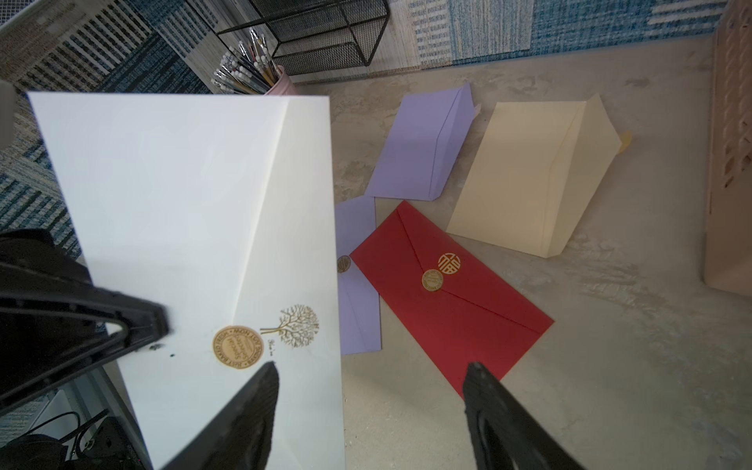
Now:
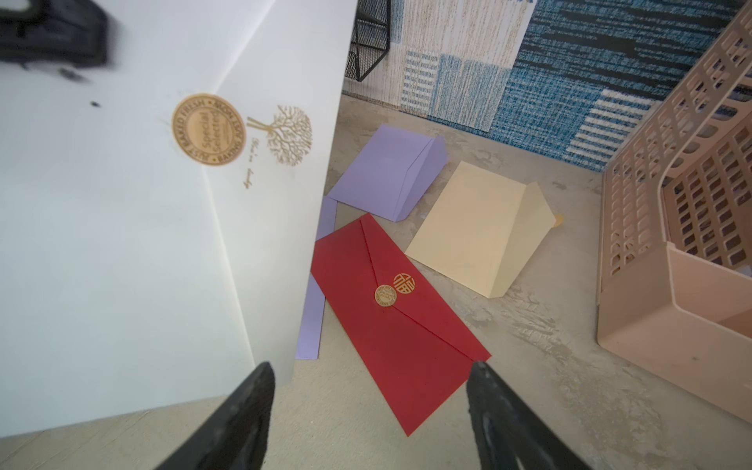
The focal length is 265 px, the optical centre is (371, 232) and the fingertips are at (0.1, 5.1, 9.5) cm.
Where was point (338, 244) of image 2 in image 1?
[381, 239]
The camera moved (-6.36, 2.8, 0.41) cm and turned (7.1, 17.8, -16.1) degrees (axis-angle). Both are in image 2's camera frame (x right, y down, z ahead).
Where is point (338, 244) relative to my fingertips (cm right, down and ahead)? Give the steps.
Same point in image 1: (381, 239)
Lens distortion: small
Corrected for the turn = (381, 239) rotated by (-7.1, -17.8, 16.1) degrees = (290, 264)
Disparity in x = 290 - 338 = -48 px
Pixels from centre = 290 - 371 = -81 px
Depth = (focal length * move right - pixels from centre * move ahead) / disparity = (265 * (-6.36) - (-81) * 0.41) / (-48) = (-1685.4 - (-33.21)) / (-48) = -1652.19 / (-48) = 34.4 cm
Right of the camera: about -4.3 cm
Down from the camera: about 1.4 cm
From the fingertips = (right, down, depth) - fingertips = (-4.3, 1.4, 34.4) - (0.1, 5.1, 9.5) = (-4.4, -3.7, 24.9) cm
Between the fingers? no
